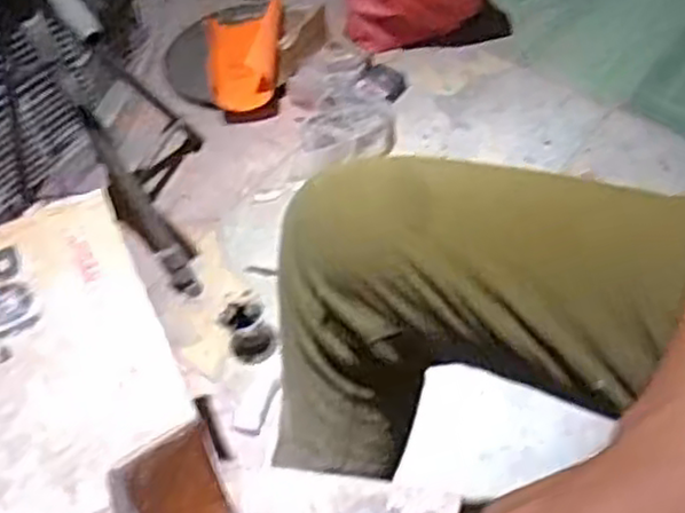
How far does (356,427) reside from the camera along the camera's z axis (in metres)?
0.613

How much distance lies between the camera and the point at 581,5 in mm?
1482

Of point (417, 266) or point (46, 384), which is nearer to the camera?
point (417, 266)

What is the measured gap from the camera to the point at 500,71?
1.427 m

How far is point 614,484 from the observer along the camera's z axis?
0.957ft

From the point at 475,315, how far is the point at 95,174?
3.330ft

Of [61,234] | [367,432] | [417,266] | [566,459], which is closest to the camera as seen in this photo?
[417,266]

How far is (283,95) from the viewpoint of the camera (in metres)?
1.419

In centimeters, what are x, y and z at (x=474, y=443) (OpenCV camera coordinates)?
(18.1, 25.4, 105.7)

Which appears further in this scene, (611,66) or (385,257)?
(611,66)

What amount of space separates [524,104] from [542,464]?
0.677m

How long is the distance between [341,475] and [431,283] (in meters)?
0.205

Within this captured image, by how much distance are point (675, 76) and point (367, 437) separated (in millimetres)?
1056

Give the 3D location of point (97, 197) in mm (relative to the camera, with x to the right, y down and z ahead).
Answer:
(-240, -58, 822)

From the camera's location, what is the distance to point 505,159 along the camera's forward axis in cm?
133.8

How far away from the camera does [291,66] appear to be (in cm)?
140.1

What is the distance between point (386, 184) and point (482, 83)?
37.52 inches

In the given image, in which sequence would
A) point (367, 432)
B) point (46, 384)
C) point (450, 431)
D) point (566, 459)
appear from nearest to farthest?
point (367, 432), point (46, 384), point (566, 459), point (450, 431)

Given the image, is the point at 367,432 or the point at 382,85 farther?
the point at 382,85

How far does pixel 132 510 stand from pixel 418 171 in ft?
0.937

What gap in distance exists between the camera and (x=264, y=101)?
140.7 cm

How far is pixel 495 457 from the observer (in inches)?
40.47

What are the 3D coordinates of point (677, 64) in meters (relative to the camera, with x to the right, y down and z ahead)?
(0.602, -0.344, 1.385)
